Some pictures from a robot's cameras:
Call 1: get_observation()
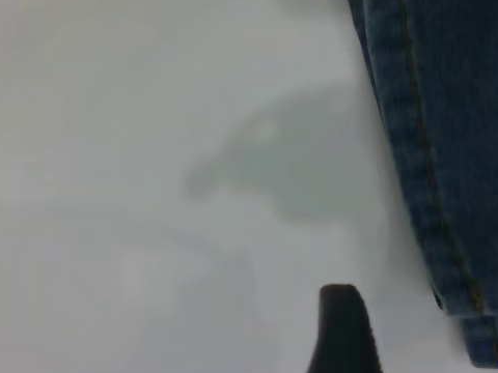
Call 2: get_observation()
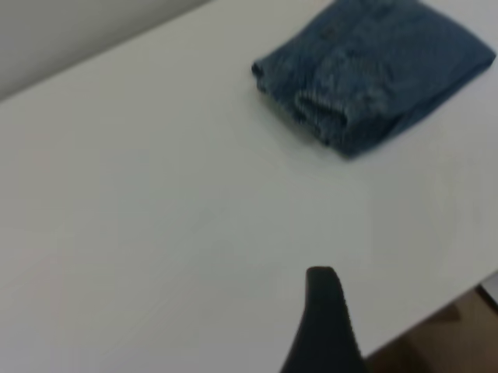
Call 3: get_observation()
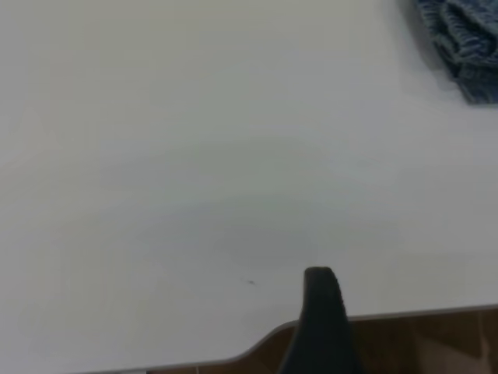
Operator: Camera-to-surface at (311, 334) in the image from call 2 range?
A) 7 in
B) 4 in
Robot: B)
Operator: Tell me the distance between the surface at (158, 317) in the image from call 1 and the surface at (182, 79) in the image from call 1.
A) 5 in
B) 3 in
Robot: A)
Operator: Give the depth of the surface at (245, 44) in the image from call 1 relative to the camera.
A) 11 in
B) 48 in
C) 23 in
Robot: A)
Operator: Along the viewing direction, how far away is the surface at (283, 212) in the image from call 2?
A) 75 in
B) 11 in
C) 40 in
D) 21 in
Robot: D)
